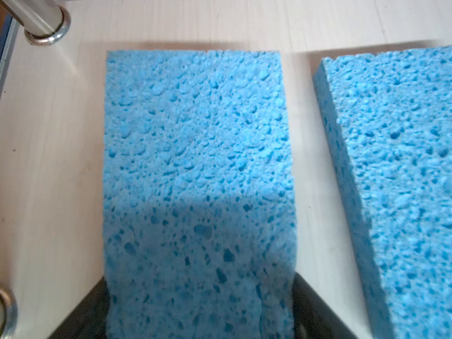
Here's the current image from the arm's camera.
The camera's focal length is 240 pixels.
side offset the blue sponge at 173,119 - left: 1.0 centimeters
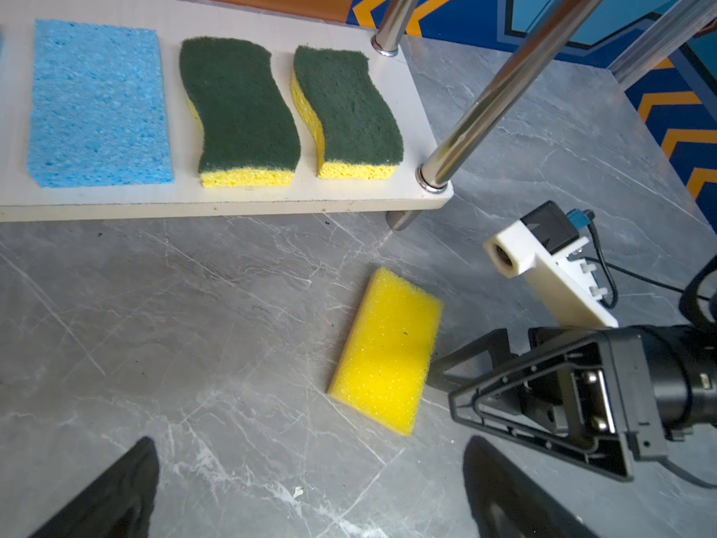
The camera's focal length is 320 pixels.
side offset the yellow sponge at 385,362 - right: 6.1 centimeters
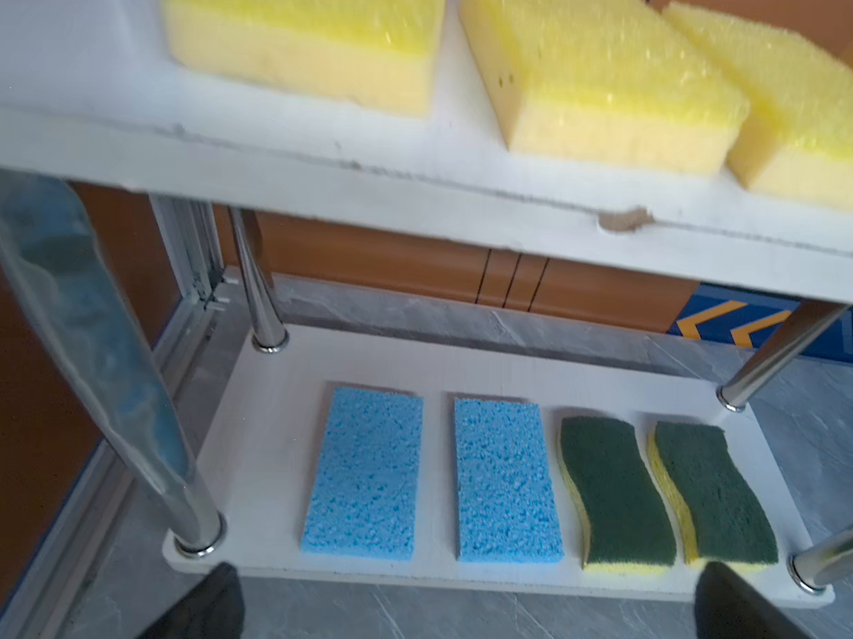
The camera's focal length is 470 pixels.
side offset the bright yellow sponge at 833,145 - right: 10.8 centimeters
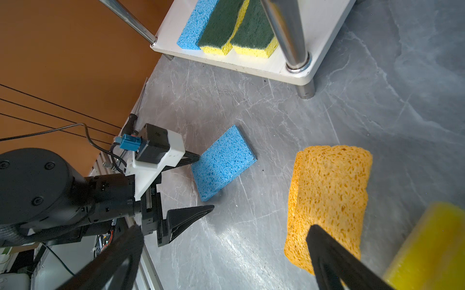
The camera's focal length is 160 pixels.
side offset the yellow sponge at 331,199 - right: 9.5 centimeters
